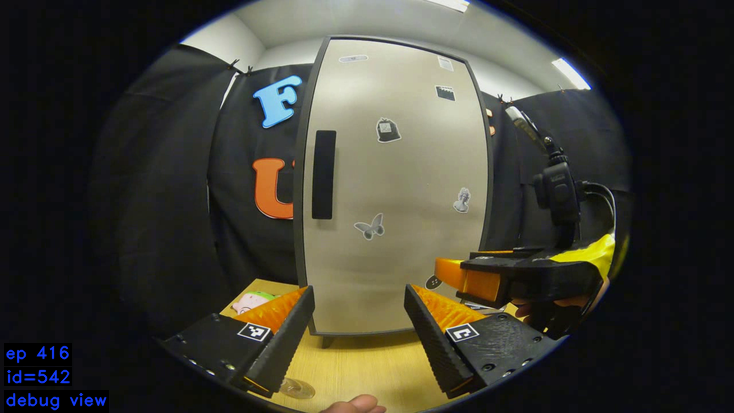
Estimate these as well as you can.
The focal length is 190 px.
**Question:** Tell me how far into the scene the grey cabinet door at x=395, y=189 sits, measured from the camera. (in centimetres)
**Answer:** around 29.7 cm

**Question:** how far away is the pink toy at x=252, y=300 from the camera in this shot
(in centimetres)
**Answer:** around 43.9 cm

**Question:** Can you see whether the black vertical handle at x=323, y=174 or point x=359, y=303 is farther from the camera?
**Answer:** point x=359, y=303

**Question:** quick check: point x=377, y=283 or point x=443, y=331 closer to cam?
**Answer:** point x=443, y=331

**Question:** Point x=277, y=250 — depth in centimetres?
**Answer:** around 71.8 cm

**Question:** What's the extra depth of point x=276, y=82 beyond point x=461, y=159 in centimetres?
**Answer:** around 33.9 cm

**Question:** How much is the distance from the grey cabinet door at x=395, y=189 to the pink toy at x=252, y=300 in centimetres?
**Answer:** around 57.2 cm

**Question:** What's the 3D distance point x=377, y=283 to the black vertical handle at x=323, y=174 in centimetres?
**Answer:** around 23.9 cm

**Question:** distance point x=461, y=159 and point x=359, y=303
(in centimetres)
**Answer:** around 37.4 cm

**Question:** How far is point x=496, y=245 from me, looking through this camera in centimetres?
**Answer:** around 87.4 cm

